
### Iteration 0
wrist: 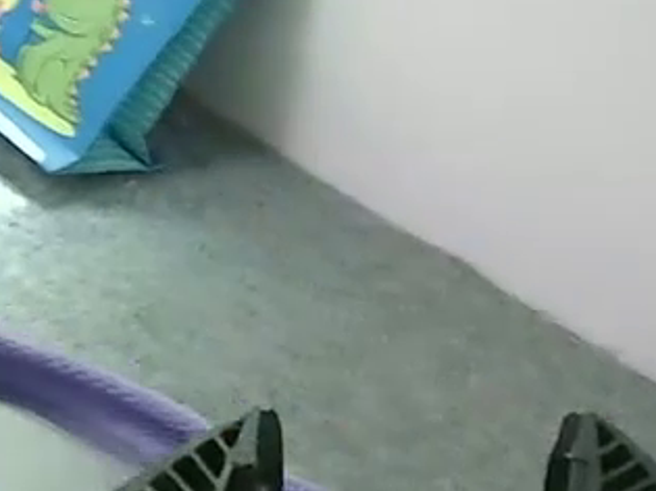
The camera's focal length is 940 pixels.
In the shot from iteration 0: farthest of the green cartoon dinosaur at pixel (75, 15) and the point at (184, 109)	the point at (184, 109)
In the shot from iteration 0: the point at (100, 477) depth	38.1 cm

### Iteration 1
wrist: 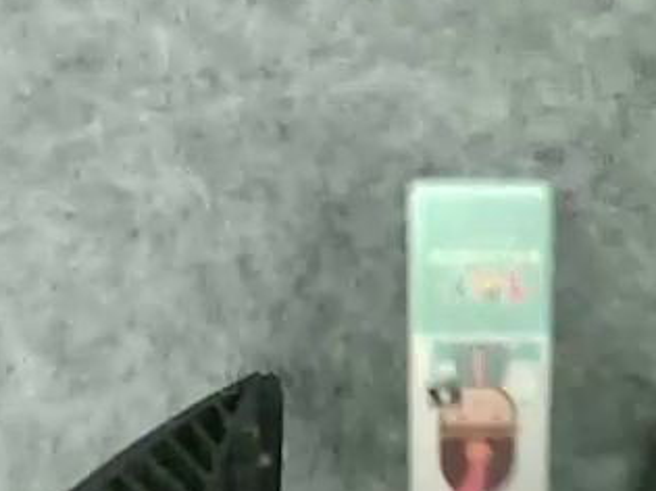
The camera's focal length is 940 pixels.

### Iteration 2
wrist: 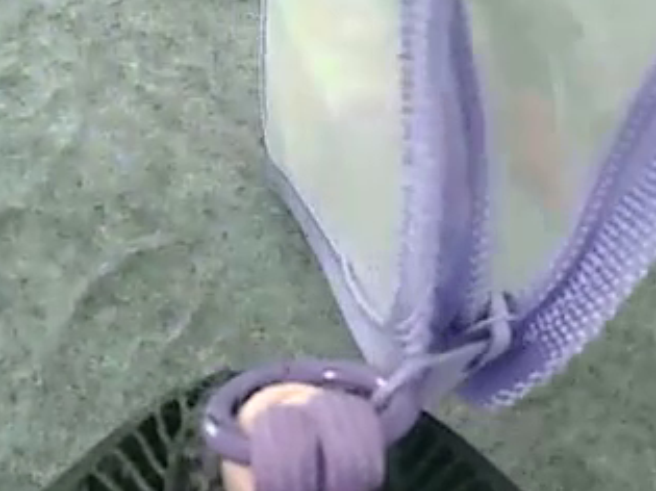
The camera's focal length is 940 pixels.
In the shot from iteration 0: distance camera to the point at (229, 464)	11.6 cm
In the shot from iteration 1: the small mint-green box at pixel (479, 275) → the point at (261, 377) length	3.2 cm
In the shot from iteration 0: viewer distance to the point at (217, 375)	43.4 cm
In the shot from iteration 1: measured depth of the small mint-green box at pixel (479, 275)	11.4 cm
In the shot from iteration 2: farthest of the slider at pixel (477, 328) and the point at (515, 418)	the point at (515, 418)
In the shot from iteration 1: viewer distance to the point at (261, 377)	12.4 cm
